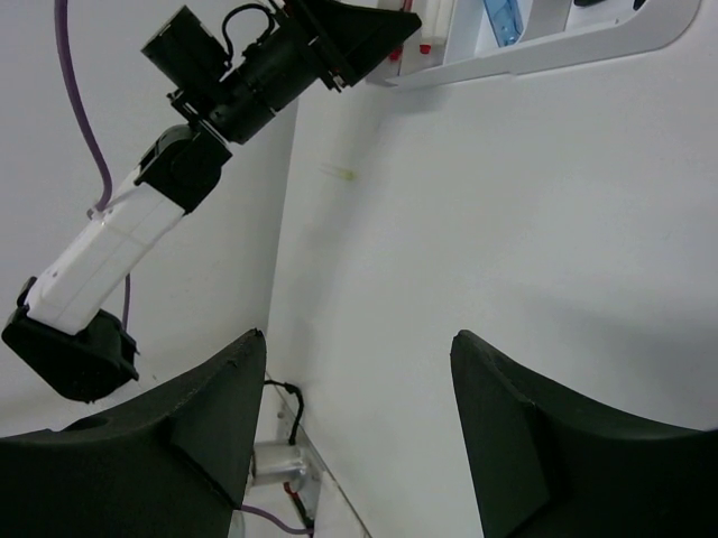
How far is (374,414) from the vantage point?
0.532 m

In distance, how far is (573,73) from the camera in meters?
0.321

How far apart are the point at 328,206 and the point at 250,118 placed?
294mm

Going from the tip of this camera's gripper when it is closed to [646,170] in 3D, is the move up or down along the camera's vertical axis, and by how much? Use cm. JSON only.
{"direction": "up", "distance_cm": 8.6}

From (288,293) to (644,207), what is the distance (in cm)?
65.0

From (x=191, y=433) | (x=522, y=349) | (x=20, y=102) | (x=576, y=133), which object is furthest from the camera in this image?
(x=20, y=102)

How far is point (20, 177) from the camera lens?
761 millimetres

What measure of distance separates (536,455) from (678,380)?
0.224 metres

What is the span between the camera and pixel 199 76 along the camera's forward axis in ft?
1.252

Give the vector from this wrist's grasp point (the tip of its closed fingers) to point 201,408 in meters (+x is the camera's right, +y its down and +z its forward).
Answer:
(-0.031, 0.005, -0.060)

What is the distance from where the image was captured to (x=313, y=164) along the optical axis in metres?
0.771

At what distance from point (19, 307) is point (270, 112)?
1.041ft

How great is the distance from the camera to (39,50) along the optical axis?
2.400 ft

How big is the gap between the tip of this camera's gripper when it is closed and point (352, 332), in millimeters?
450

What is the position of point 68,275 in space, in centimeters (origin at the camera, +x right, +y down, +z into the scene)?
(-28.8, 0.1, 42.2)

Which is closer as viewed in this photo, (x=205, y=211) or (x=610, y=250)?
(x=610, y=250)

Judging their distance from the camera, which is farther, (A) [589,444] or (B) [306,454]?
(B) [306,454]

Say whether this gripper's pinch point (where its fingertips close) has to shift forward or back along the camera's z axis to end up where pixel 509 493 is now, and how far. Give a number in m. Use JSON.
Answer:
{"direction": "back", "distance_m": 0.057}

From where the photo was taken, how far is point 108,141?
0.805 m

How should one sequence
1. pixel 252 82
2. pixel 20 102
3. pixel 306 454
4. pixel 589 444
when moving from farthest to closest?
pixel 20 102 > pixel 306 454 > pixel 252 82 > pixel 589 444

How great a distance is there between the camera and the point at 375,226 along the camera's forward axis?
56.2cm

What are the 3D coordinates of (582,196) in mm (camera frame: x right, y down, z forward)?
(151, -55, 308)

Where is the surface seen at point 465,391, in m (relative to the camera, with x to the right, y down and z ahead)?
(0.029, 0.035, 0.131)

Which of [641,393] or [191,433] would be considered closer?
[191,433]

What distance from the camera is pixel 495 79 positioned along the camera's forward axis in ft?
1.286

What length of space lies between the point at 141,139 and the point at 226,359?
0.860 m

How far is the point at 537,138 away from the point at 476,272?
4.83 inches
